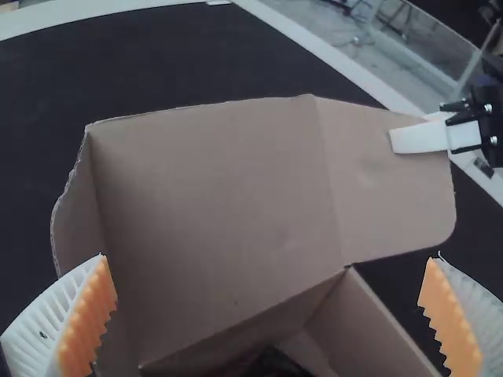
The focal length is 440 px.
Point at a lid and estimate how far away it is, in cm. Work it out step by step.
Location: (236, 221)
Edges: (206, 104), (287, 299)
Size in pixels = √((287 - 206)² + (299 - 104)²) = 211 px
Physical size ≈ 12.9 cm
Depth = focal length · physical size / size in pixels = 440 · 12.9 / 211 = 26.9 cm
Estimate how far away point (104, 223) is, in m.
0.201
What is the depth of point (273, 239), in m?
0.264
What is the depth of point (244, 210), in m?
0.252
